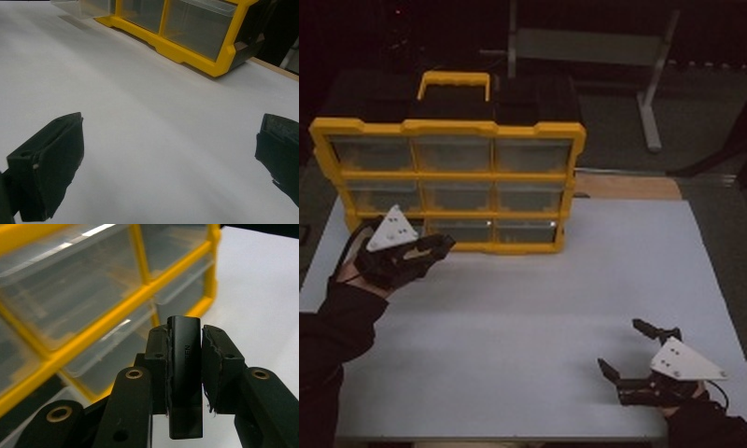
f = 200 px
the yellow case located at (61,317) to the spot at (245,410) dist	6 in
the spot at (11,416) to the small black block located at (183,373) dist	6 in
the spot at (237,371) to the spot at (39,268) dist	5 in
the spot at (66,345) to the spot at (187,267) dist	7 in
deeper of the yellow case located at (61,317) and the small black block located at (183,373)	the yellow case
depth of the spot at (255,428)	2 in
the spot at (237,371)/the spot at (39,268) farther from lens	the spot at (39,268)
